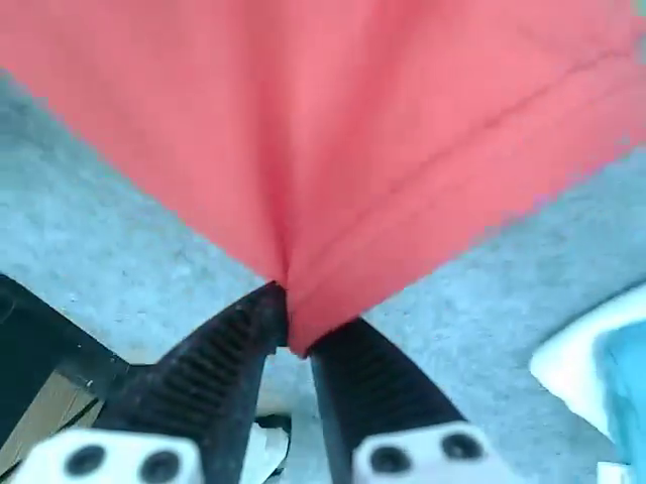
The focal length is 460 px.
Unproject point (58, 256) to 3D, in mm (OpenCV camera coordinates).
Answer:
(-122, 9, 216)

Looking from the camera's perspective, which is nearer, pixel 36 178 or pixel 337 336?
pixel 337 336

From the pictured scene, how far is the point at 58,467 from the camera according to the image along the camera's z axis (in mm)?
70

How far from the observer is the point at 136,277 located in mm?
220

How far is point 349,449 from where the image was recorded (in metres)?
0.081

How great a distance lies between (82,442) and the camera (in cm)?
7.5

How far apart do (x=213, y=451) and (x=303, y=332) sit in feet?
0.154

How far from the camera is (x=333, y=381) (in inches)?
3.87

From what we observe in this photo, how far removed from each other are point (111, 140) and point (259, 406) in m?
0.180

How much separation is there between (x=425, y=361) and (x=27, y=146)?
0.670 ft

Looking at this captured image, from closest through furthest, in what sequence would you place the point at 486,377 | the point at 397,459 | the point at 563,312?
the point at 397,459 → the point at 563,312 → the point at 486,377

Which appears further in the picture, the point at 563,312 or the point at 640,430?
the point at 563,312

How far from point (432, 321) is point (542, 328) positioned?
0.050m

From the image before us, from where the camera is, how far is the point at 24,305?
235 mm

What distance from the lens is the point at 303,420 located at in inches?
10.97

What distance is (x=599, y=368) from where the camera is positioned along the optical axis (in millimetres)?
193

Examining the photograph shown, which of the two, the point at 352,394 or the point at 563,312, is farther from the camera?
the point at 563,312

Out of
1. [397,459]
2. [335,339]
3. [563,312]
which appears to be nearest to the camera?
[397,459]

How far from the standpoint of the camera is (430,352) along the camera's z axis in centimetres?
23.1

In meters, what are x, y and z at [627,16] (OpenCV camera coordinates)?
(0.086, -0.061, 0.127)

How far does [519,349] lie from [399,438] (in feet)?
0.554

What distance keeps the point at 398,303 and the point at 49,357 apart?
182 mm

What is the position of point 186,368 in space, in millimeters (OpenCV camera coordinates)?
(-28, 28, 96)
